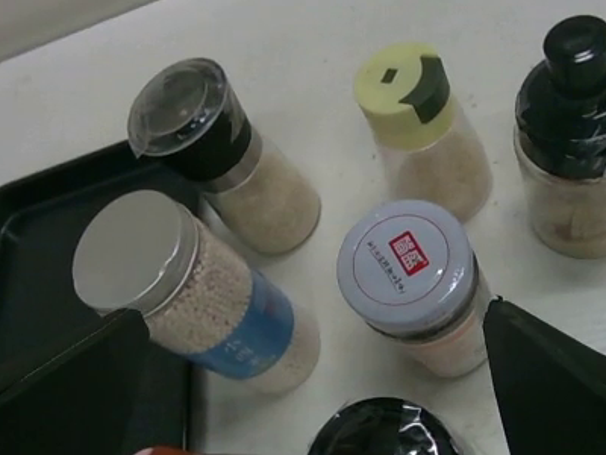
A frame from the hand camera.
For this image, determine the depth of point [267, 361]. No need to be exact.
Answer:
13 in
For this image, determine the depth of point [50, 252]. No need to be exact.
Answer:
20 in
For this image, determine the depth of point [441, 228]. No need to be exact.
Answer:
10 in
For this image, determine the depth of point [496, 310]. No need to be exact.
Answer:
5 in
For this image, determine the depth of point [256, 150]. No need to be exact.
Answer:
14 in
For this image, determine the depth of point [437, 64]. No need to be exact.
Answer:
11 in
